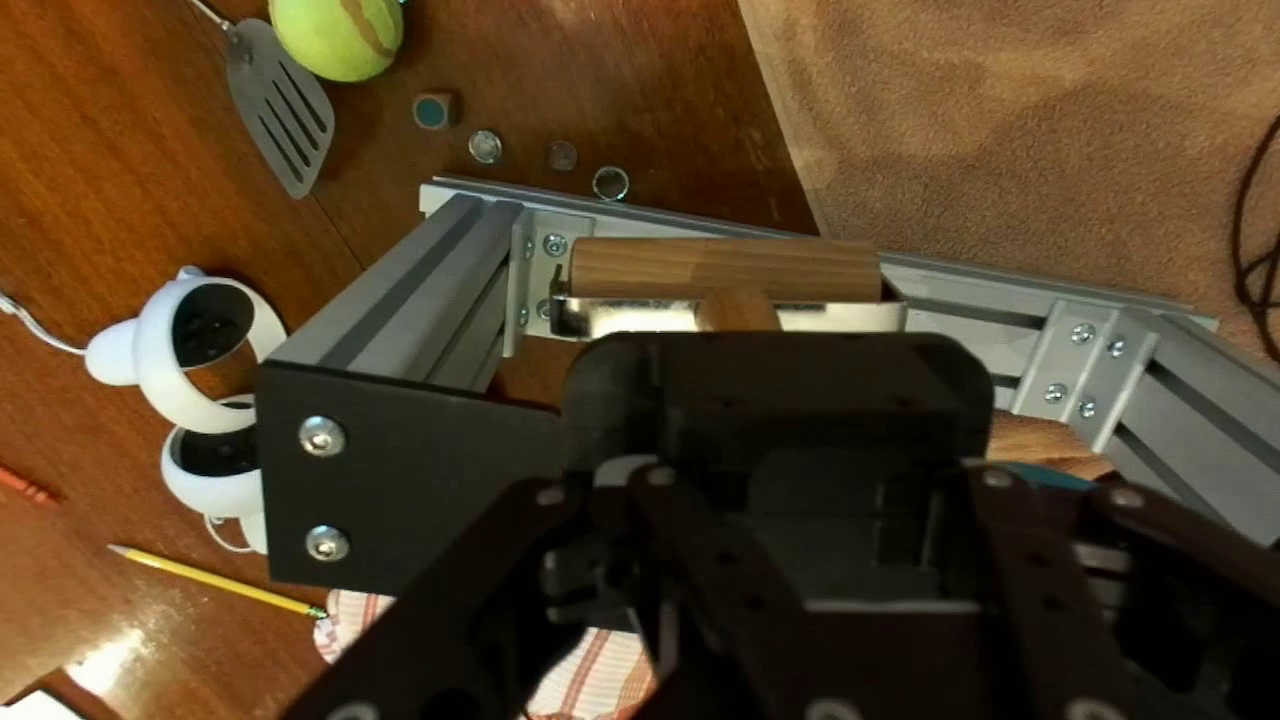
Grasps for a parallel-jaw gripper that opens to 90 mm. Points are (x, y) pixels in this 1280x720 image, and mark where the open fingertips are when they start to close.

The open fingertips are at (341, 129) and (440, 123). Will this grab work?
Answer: No

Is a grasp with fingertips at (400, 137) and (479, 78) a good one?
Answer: Yes

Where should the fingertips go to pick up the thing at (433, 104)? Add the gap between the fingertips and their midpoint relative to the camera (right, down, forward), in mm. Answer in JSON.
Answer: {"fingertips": [[403, 105], [474, 112]], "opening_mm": 41, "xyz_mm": [-120, -147, 424]}

